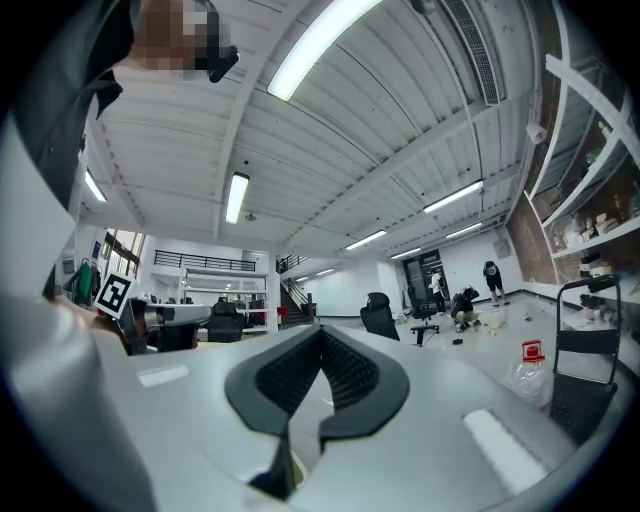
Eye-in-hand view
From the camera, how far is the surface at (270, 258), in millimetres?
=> 4051 millimetres
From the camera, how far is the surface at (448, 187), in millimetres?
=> 2396 millimetres
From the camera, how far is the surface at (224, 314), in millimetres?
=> 1648 millimetres
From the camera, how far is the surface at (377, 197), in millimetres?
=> 2721 millimetres
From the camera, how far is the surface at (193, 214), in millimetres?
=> 2516 millimetres
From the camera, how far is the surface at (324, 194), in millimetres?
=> 2563 millimetres
